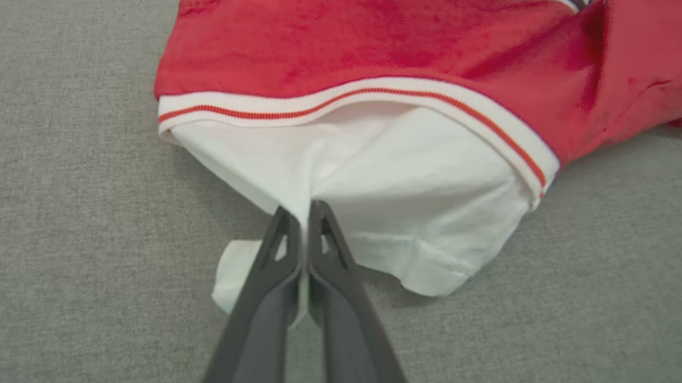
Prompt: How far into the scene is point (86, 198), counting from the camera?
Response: Around 14.2 centimeters

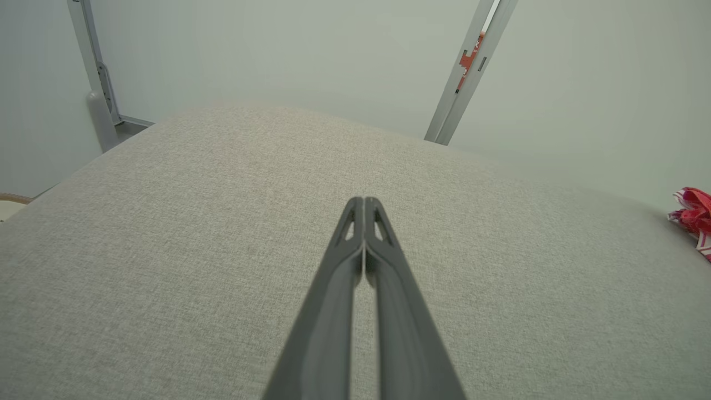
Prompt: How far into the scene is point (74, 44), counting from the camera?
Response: Around 52.8 centimeters

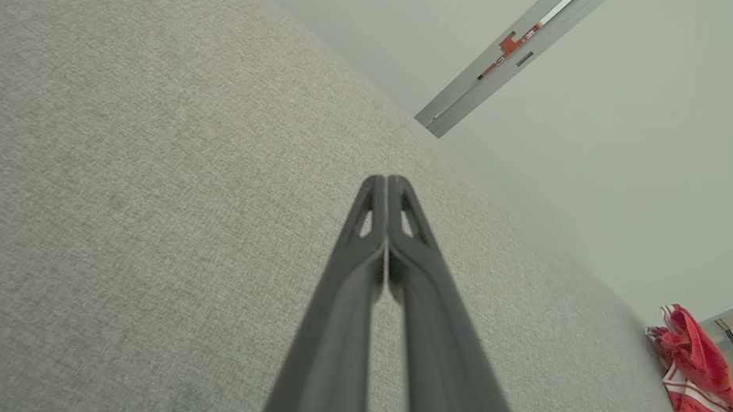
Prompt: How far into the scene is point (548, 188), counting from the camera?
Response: Around 87.5 centimeters

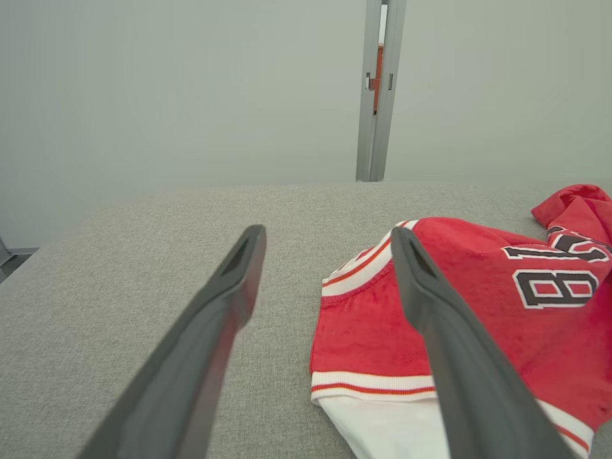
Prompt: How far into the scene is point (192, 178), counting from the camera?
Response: Around 79.2 centimeters

